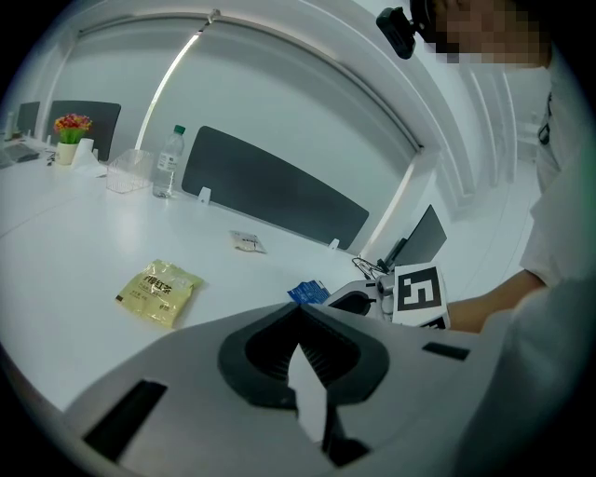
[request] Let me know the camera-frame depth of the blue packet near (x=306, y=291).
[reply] 28.5 cm.
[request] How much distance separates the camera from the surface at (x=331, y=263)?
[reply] 51.7 cm.
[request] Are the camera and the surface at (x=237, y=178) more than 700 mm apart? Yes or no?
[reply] No.
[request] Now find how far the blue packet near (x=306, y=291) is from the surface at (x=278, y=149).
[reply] 71.8 cm.
